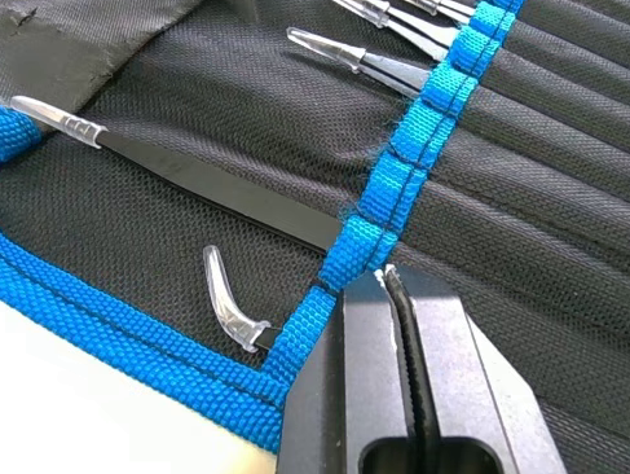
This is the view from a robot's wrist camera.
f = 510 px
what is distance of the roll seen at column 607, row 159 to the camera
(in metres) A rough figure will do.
0.13 metres from the camera.
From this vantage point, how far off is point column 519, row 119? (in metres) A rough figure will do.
About 0.13 metres.
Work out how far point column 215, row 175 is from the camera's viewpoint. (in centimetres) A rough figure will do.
About 12 centimetres.
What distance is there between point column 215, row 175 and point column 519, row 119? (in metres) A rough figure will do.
Approximately 0.08 metres.
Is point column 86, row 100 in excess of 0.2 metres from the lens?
No
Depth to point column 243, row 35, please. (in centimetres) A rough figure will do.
14 centimetres or so.
